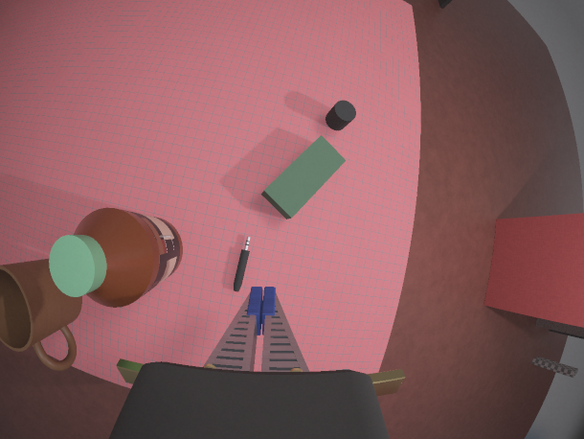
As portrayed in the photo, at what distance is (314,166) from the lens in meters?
0.246

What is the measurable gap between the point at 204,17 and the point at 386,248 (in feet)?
1.230

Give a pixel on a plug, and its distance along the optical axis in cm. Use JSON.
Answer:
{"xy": [241, 266], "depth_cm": 24.1}

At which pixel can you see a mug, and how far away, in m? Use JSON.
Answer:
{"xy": [40, 305], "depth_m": 0.132}

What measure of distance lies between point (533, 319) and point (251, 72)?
2730 mm

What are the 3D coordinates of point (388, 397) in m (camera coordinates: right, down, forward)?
(0.507, 0.915, 1.046)

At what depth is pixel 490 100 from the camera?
4.512ft

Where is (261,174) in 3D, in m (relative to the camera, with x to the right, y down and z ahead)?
(-0.031, -0.045, 0.258)

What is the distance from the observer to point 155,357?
221mm

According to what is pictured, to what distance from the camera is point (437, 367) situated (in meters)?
1.128

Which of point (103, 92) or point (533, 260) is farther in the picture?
point (533, 260)

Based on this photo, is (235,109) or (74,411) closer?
(235,109)

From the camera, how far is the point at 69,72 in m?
0.204

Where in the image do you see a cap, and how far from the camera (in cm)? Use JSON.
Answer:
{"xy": [340, 115], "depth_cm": 25.2}

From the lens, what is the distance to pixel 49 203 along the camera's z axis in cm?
19.8

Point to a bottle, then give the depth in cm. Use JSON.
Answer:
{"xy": [115, 256], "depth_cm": 11.3}

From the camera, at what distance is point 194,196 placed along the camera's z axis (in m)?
0.241

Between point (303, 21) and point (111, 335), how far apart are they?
0.458m

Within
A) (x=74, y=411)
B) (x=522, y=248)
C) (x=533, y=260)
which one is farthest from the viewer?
(x=522, y=248)

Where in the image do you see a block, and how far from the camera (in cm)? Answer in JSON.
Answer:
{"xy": [303, 177], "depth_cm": 24.3}

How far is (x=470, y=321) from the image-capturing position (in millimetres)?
1198

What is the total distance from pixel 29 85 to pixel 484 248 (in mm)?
1893
